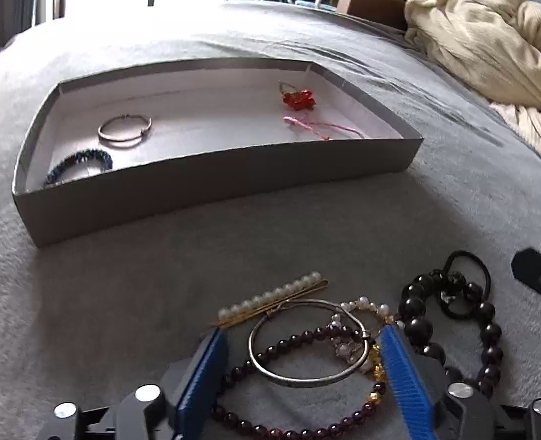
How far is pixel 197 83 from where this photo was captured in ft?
0.990

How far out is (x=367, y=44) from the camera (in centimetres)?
79.2

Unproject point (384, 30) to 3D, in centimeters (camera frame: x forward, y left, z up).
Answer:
(100.0, -42.7, 78.4)

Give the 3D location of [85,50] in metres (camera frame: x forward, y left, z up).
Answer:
(0.410, 0.336, 0.309)

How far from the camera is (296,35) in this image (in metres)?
0.621

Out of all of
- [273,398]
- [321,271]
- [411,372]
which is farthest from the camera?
[321,271]

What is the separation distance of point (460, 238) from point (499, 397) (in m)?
0.128

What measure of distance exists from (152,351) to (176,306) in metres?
0.024

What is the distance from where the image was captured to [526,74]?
585 mm

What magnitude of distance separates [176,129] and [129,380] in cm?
19.8

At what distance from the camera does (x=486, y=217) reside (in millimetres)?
235

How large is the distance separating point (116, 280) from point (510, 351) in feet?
0.743

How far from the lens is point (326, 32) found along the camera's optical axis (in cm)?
75.4

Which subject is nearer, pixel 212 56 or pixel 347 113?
pixel 347 113

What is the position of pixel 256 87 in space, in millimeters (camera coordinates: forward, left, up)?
(330, 19, 153)

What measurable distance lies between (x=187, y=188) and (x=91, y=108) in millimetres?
189

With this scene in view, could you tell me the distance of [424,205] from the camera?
224 mm

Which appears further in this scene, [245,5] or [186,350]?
[245,5]

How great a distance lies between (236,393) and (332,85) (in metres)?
0.324

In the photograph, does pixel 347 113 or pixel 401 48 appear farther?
pixel 401 48

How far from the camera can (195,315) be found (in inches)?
4.96

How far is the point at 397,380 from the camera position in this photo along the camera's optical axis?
0.084m

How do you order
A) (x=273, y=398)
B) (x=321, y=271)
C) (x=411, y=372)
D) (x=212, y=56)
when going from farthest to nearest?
1. (x=212, y=56)
2. (x=321, y=271)
3. (x=273, y=398)
4. (x=411, y=372)
